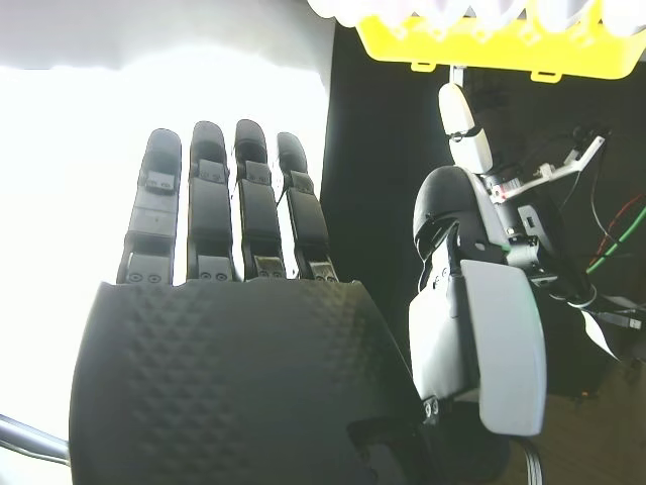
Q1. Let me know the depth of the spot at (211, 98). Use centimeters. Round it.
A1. 41 cm

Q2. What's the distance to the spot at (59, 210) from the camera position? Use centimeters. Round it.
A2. 30 cm

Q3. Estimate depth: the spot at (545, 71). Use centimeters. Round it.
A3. 30 cm

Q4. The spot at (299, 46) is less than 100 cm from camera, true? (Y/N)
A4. Y

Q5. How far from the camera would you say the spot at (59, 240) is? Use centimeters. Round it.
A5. 31 cm

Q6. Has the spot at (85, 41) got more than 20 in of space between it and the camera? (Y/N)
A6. N

